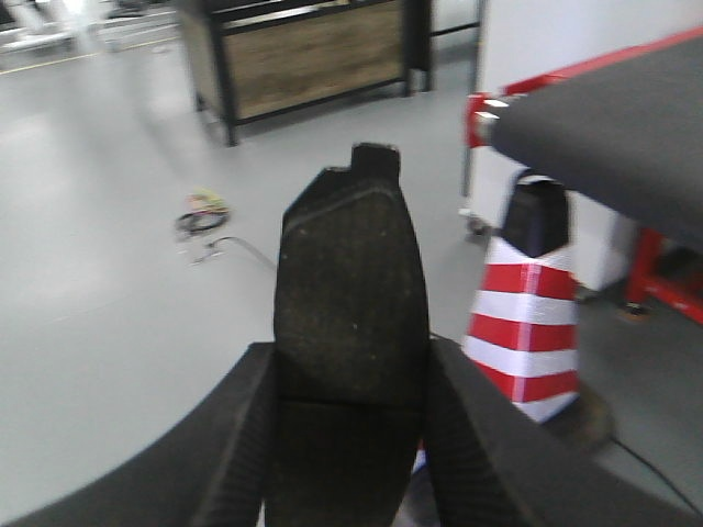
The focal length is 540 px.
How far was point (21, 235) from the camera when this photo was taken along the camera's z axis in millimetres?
2272

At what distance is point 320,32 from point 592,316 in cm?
191.8

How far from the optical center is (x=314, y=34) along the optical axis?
2.728 metres

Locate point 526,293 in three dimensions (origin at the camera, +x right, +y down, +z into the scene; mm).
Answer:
(340, 91, 1046)

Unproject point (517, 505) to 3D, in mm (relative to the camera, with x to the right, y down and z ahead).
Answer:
(20, 32, 66)

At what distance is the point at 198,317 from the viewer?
1.754 m

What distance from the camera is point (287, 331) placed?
11.6cm

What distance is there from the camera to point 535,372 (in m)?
1.149

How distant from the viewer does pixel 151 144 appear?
116.32 inches

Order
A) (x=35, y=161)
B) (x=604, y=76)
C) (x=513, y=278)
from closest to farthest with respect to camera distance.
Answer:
(x=604, y=76)
(x=513, y=278)
(x=35, y=161)

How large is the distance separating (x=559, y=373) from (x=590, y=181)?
591 mm

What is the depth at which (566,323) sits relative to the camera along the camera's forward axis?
112.8 cm

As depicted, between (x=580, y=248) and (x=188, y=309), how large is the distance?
1.220 meters

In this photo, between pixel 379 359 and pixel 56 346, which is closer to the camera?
pixel 379 359

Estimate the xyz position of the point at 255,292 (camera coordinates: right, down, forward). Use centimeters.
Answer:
(-32.0, 15.7, 183.4)

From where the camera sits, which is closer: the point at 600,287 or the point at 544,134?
the point at 544,134

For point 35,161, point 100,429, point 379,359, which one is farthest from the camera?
point 35,161

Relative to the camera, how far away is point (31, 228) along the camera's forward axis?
2.308 meters

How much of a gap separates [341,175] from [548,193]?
3.008 ft

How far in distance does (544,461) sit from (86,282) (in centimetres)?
212.3

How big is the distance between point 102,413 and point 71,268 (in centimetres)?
78.3

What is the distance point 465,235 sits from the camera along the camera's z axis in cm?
201.8

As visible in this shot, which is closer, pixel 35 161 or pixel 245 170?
pixel 245 170
